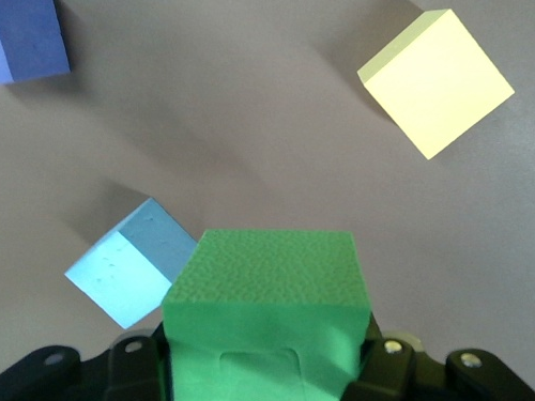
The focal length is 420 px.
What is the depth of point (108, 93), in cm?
31.1
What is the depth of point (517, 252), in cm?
33.0
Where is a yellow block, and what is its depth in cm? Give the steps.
Pixel: (432, 77)
Opposite edges: (390, 115), (478, 45)
Size in the image = sqrt((478 - 390)**2 + (115 - 45)**2) = 112 px
True size ~ 6.0 cm
Depth = focal length * true size / size in the image = 420 * 6.0 / 112 = 22.5 cm
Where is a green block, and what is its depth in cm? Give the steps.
Pixel: (266, 307)
Opposite edges: (164, 324), (367, 324)
Size in the image = 367 - 164 = 203 px
True size ~ 5.7 cm
Depth = focal length * true size / size in the image = 420 * 5.7 / 203 = 11.8 cm
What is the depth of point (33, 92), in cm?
31.5
